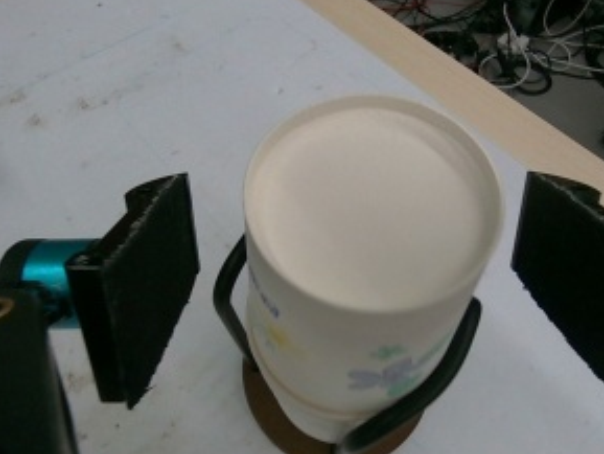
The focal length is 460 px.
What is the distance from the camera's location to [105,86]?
0.39m

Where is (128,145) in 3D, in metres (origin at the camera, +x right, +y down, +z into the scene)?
(-0.134, -0.063, 0.355)

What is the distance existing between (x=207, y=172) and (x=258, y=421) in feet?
0.59

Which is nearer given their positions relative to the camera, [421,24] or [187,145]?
[187,145]

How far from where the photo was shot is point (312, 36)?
0.42 m

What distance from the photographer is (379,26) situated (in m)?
0.45

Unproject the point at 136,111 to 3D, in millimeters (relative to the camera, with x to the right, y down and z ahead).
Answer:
(-134, -93, 373)

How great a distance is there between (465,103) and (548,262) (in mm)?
325

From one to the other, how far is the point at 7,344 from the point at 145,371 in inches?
1.08

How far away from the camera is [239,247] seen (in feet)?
0.53

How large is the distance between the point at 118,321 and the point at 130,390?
0.51 inches

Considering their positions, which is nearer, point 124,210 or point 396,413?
point 396,413

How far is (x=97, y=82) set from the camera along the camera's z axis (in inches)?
15.38

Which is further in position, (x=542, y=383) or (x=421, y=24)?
(x=421, y=24)

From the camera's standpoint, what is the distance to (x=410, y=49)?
0.43 metres

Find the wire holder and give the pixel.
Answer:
(421,396)

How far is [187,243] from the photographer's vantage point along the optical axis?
106 millimetres

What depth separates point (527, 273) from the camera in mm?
103
